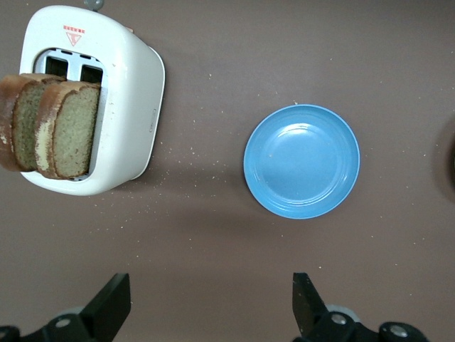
### Between the bread near (21, 90) and the blue plate near (302, 158), which sits closer to the tool tip?
The bread

